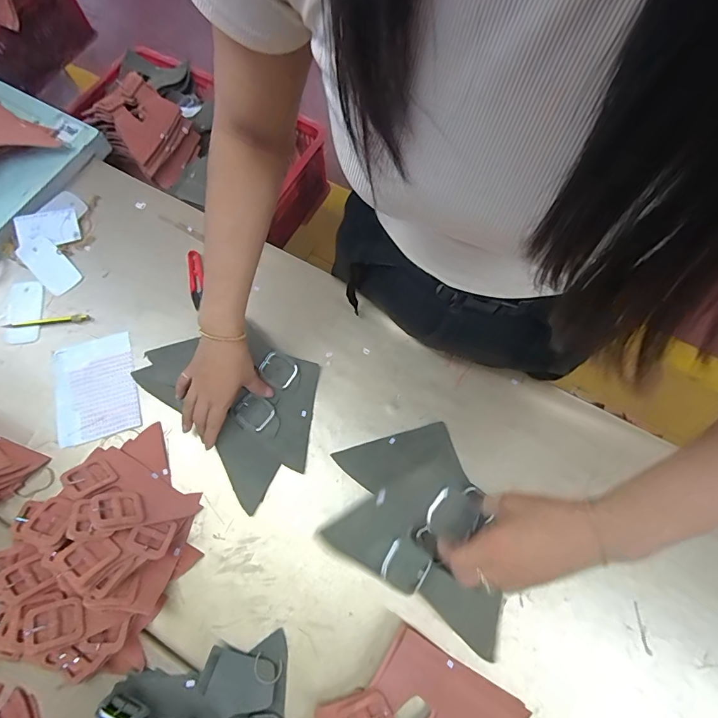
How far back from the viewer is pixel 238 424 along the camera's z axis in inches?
21.15

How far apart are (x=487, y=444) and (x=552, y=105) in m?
0.458

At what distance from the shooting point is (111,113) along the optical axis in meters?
0.807

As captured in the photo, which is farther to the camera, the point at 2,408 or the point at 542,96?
the point at 2,408

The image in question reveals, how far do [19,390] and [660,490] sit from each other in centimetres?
76.0

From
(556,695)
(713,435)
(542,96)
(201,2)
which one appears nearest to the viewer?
(542,96)

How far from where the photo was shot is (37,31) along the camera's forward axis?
1161mm

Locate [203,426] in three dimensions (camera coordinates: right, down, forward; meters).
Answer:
(-0.196, 0.085, 0.514)

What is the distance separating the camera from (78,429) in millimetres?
555

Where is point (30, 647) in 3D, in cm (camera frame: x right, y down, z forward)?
(-33.7, 29.6, 40.5)

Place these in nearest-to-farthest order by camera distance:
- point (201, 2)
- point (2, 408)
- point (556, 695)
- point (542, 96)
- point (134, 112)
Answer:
point (542, 96), point (201, 2), point (556, 695), point (2, 408), point (134, 112)

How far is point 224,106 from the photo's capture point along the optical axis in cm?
36.5

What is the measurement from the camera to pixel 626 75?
0.167 m

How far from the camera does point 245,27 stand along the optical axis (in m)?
0.263

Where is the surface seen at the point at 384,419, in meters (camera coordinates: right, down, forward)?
(0.035, 0.085, 0.574)

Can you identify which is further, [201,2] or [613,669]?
[613,669]

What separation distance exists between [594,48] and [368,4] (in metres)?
0.094

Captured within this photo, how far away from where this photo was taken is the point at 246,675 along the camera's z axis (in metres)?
0.452

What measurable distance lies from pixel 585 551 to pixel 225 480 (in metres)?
0.410

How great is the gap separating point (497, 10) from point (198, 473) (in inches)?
21.43

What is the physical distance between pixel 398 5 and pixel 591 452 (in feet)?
1.747

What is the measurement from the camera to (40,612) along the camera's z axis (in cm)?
42.9

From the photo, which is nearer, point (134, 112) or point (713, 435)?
point (713, 435)
